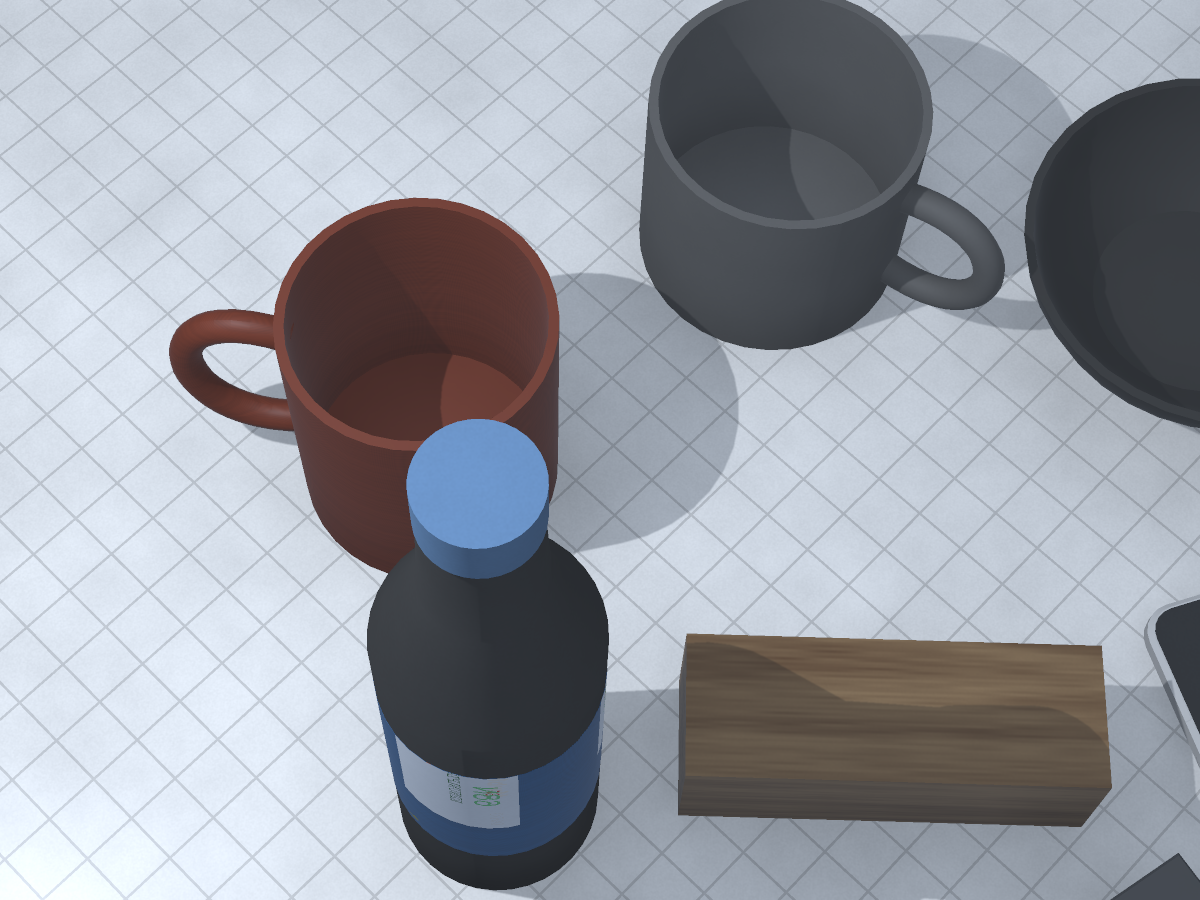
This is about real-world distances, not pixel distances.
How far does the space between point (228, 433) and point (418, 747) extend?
0.665 ft

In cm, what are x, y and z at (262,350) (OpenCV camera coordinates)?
(-11.1, -3.3, 75.5)

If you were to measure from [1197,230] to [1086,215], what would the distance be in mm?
40

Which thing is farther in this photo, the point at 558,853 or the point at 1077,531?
the point at 1077,531

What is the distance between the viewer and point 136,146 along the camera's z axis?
78.6cm

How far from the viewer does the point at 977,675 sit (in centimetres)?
66.9

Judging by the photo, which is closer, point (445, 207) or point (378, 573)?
point (445, 207)

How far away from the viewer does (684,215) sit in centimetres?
70.7

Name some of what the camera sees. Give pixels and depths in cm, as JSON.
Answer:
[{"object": "bottle", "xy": [489, 665], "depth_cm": 53.2}, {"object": "block", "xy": [892, 730], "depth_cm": 66.1}]

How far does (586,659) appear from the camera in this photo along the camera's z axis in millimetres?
555

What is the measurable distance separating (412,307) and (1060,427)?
0.703ft

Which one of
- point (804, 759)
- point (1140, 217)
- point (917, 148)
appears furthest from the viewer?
point (1140, 217)

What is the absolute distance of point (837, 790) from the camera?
664 millimetres

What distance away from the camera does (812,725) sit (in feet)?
2.170

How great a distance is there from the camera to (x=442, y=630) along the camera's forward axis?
0.528m

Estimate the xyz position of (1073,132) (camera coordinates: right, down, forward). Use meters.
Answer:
(0.154, -0.104, 0.749)

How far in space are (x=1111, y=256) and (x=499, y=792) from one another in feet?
1.016

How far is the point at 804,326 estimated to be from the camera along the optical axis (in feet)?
2.446
